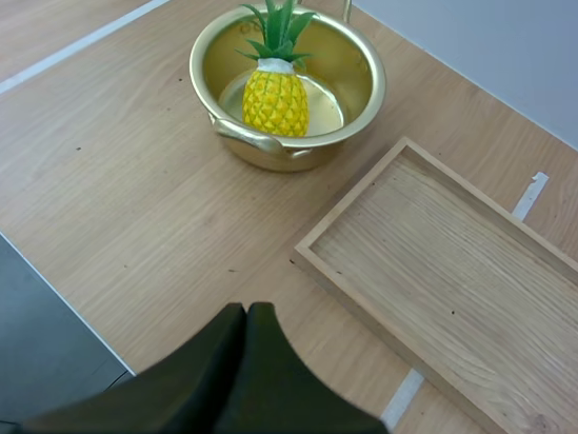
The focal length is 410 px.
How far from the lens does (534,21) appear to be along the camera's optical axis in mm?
377

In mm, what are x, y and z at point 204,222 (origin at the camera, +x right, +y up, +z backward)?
(-71, -5, -346)

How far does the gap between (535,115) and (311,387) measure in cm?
47.6

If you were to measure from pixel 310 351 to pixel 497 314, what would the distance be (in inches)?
6.18

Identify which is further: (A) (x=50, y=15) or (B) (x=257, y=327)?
(A) (x=50, y=15)

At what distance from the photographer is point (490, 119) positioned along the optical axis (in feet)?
1.44

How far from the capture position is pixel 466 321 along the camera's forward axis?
324mm

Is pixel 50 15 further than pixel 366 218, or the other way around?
pixel 50 15

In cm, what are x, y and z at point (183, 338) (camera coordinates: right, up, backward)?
(-7.8, -9.0, -30.3)

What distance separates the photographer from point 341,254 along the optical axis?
33.8cm

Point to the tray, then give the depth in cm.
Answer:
(461, 271), 34.3 cm

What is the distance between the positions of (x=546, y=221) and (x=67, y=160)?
446mm

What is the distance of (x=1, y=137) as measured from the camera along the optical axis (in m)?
0.36

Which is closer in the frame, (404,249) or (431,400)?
(431,400)

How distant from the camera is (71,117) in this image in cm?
37.8

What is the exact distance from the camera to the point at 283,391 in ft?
0.22

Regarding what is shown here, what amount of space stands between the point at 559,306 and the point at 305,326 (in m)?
0.22

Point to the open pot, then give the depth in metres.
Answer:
(314, 153), 0.339 metres

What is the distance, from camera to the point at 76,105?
1.264 feet
